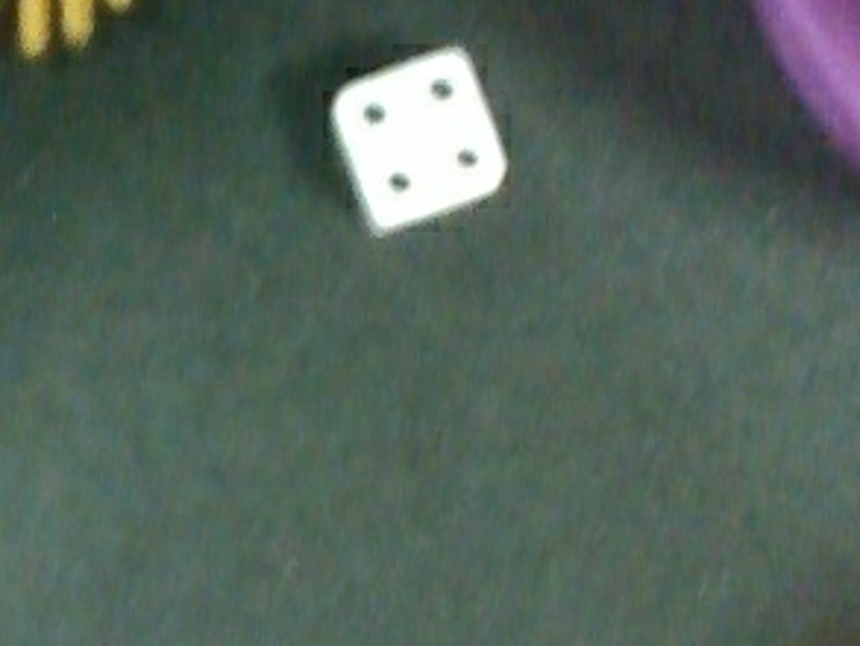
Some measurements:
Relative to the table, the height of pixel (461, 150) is 16 millimeters.
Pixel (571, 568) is 0 millimeters above the table.
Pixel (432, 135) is 16 millimeters above the table.
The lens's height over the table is 220 millimeters.
